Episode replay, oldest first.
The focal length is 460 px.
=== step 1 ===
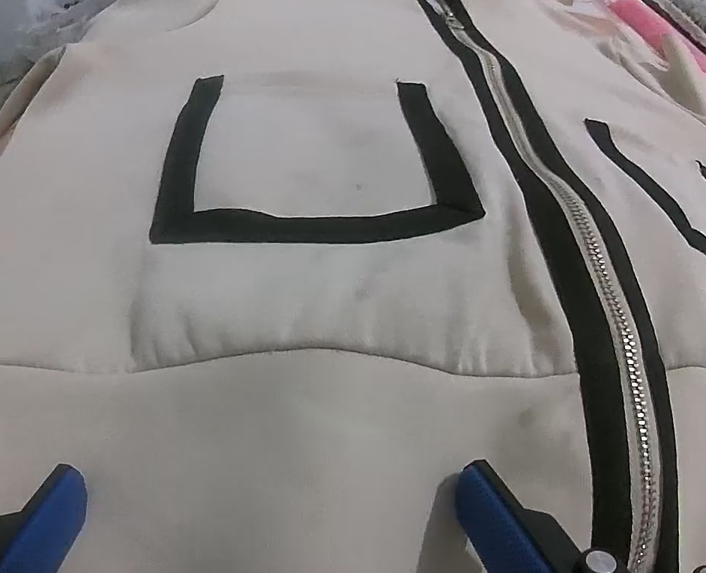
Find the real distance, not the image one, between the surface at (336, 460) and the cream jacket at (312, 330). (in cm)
4.0 centimetres
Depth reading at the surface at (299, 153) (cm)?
18.4 centimetres
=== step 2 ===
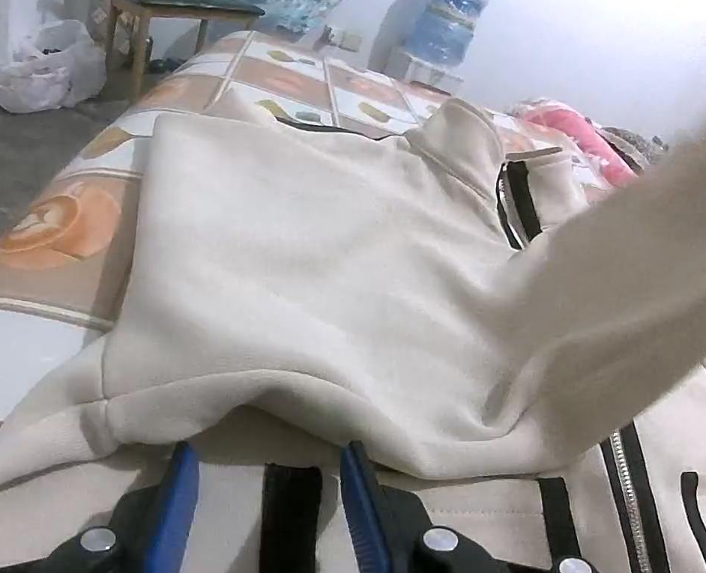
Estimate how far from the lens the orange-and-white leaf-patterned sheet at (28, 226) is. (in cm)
16.1 centimetres
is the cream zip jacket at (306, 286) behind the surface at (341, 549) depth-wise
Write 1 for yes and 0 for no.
1
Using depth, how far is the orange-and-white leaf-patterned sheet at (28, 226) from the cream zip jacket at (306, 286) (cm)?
12.3 centimetres
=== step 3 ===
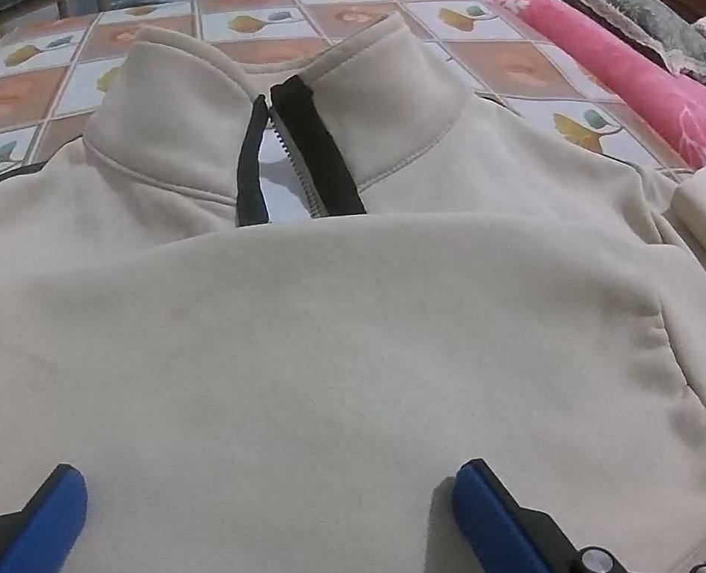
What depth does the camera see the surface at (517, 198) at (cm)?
20.3 centimetres
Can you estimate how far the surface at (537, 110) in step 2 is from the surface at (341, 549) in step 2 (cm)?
89.0 centimetres
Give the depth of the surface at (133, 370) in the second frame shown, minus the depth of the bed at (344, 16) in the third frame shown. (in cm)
-25.9 centimetres
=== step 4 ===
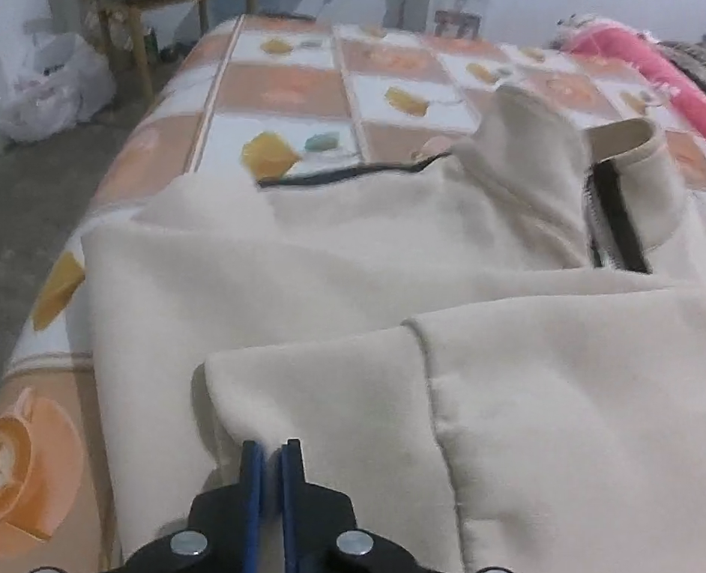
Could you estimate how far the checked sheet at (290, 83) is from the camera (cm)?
32.7 centimetres
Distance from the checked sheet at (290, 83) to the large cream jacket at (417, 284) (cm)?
23.0 centimetres
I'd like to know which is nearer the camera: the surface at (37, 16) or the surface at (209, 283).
The surface at (209, 283)
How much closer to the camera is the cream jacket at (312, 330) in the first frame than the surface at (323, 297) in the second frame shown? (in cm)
3.4 centimetres
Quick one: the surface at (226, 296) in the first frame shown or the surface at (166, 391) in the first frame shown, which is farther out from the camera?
The surface at (226, 296) in the first frame shown
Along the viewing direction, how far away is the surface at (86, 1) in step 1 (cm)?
119.1 centimetres
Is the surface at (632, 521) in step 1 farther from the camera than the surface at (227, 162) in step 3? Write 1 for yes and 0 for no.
0
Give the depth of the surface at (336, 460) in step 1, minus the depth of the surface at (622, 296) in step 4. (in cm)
-6.5 centimetres
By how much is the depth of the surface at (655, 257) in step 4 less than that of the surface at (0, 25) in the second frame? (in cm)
78.3 centimetres
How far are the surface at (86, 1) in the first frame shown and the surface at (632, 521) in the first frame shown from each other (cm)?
182.4 centimetres
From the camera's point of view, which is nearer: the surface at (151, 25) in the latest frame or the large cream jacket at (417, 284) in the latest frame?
The large cream jacket at (417, 284) in the latest frame
